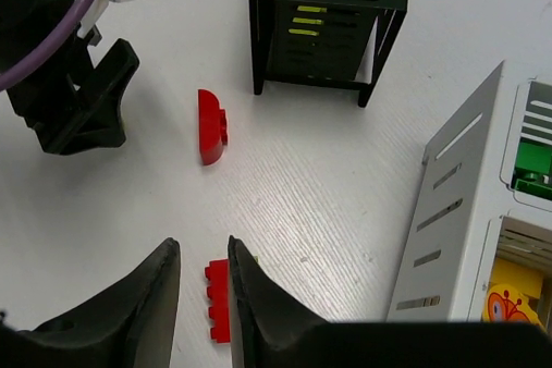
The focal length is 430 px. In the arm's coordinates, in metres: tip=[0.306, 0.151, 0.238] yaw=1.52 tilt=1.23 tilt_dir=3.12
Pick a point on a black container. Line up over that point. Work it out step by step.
Black container: at (355, 1)
Going straight down, the gripper lands at: (232, 310)
Offset right in the picture ≈ 0.089 m
Offset up in the picture ≈ 0.190 m
Picture right, in the arm's axes = (cos(yaw), sin(yaw)) = (cos(1.52), sin(1.52)) = (0.051, 0.999)
Picture up, in the arm's axes = (-sin(yaw), cos(yaw)) = (-0.999, 0.051)
Move = offset right × picture right + offset up × picture up = 0.089 × (0.051, 0.999) + 0.190 × (-0.999, 0.051) = (-0.185, 0.099) m
Goal = tip + move = (0.306, 0.151) + (-0.185, 0.099) = (0.121, 0.250) m
Length of the move = √((-0.185)² + 0.099²) = 0.210 m
Already lined up (within 0.02 m)? 0.210 ≥ 0.02, so no
